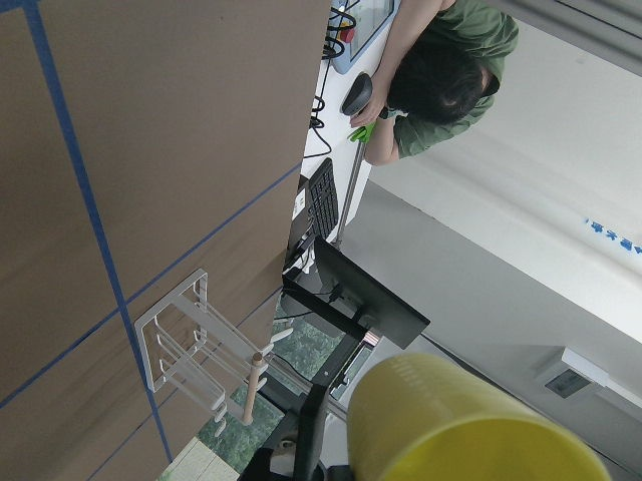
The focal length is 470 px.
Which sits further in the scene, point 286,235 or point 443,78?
point 443,78

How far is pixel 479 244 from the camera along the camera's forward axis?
2.34m

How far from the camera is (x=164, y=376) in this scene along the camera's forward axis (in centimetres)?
82.5

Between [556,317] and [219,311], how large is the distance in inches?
78.29

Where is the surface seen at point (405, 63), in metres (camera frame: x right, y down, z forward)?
(0.207, -0.443, 1.148)

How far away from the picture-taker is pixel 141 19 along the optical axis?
15.15 inches

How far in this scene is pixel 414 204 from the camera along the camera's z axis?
2.43 metres

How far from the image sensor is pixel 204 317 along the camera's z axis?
26.51 inches

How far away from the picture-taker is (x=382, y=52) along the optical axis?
114.9 cm

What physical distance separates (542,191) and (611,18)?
2.31 m

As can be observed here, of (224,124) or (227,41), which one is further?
(224,124)

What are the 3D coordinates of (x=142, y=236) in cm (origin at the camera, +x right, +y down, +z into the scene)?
(-21.2, -0.7, 55.4)

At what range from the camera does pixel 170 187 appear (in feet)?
1.79

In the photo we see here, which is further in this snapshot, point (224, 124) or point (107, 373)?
point (107, 373)

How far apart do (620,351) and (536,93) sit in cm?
134.4

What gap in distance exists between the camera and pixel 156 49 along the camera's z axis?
1.364 feet

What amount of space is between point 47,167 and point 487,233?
2.26 m

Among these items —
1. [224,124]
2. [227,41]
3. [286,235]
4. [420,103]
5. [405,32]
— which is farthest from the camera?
[420,103]

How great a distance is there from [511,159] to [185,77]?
2523 millimetres

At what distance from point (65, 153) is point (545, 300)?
2.35m

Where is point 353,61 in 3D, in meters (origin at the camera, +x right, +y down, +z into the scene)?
(0.066, -0.375, 0.961)

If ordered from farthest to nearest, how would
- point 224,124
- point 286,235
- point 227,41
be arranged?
point 286,235
point 224,124
point 227,41

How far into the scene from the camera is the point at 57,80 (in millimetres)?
351
